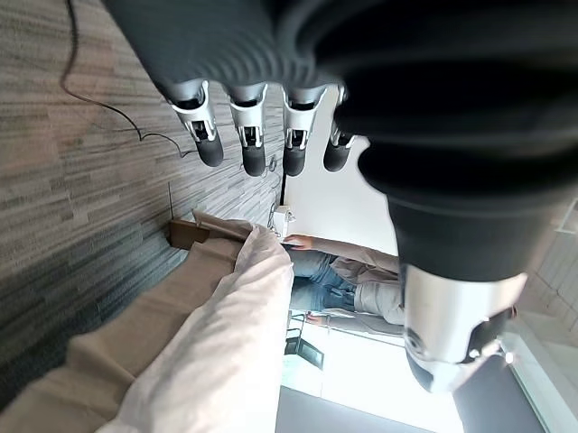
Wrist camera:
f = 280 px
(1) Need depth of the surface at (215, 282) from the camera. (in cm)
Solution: 70.1 cm
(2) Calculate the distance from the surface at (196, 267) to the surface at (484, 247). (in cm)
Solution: 74.2 cm
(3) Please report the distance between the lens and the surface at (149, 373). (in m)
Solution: 0.449 m
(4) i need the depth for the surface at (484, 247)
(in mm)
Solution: 88 mm
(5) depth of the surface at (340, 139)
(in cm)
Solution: 15.9 cm
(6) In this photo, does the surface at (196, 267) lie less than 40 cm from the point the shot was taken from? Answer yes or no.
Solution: No
